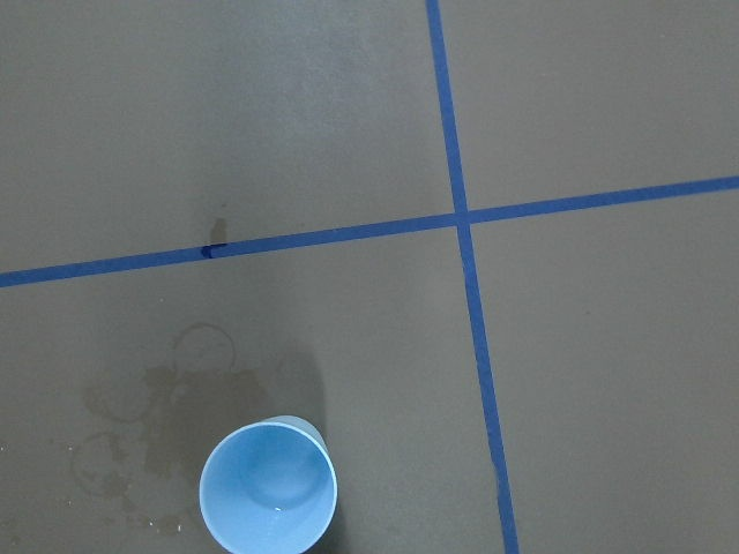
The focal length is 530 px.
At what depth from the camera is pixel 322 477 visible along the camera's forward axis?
14.69 inches

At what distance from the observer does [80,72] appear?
15.54 inches

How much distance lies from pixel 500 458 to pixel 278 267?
214mm

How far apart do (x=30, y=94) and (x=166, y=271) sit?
0.549 ft

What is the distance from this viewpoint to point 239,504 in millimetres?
344

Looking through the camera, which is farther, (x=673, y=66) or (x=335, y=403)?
(x=673, y=66)

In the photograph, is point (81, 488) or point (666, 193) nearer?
point (81, 488)

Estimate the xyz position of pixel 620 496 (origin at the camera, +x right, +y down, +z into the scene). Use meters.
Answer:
(0.184, 0.163, 0.389)

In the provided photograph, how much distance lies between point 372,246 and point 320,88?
126 millimetres

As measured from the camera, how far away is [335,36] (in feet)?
1.326

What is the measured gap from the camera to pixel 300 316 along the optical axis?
0.389 m

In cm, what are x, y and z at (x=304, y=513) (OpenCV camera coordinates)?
(-4.3, 15.4, 34.5)

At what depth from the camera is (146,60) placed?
0.397 m

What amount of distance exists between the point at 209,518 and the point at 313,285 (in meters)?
0.166

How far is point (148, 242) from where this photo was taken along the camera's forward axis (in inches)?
15.29

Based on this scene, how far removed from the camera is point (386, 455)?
0.385 metres

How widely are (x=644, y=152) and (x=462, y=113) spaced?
14.3 cm

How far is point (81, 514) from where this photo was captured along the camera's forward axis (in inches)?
14.71

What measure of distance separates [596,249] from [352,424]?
8.79 inches

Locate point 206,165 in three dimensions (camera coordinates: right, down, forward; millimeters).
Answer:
(-121, -81, 394)

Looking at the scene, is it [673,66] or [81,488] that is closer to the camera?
[81,488]
